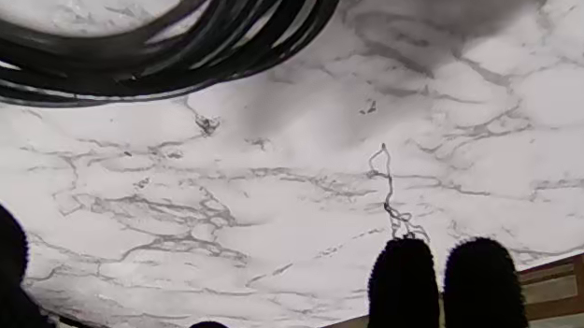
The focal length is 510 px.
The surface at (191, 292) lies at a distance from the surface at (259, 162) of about 182 mm.
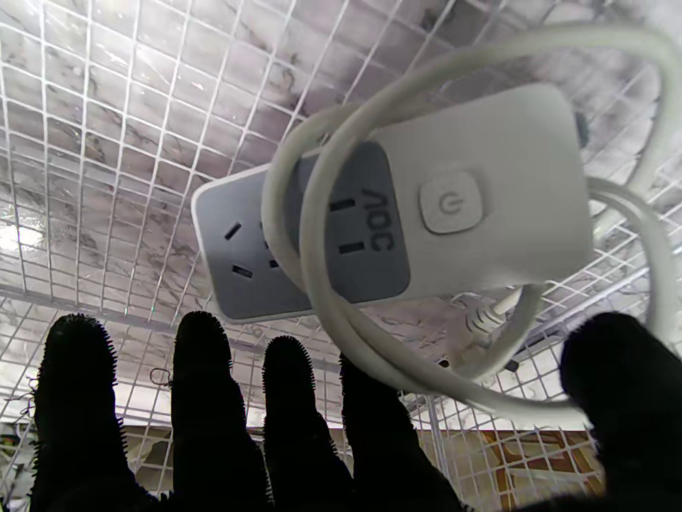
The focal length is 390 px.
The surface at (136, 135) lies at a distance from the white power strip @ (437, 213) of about 134 mm.
